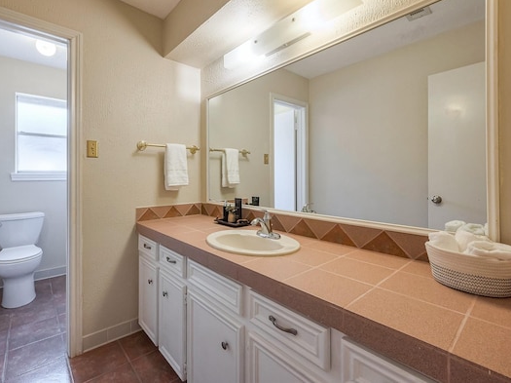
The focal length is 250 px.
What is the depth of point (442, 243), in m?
0.759
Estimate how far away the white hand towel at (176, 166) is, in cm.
186.4
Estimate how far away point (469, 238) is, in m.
0.747
